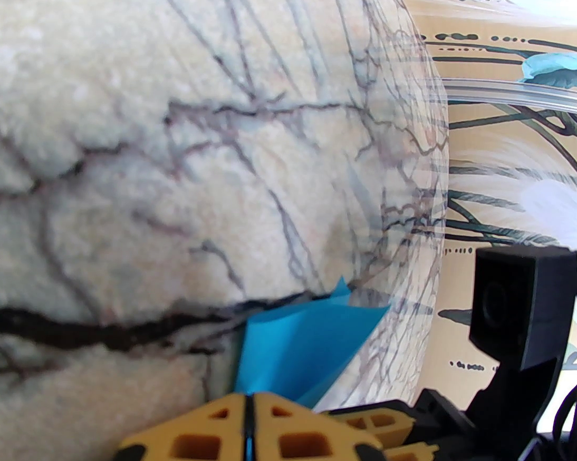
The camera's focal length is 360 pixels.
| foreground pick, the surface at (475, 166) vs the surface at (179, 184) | the surface at (179, 184) |
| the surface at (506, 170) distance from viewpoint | 56.0 cm |
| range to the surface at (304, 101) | 11.6 cm |
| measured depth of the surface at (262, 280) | 10.5 cm |
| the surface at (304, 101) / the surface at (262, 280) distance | 6.1 cm |
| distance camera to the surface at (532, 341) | 9.4 cm |
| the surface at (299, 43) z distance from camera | 11.0 cm |
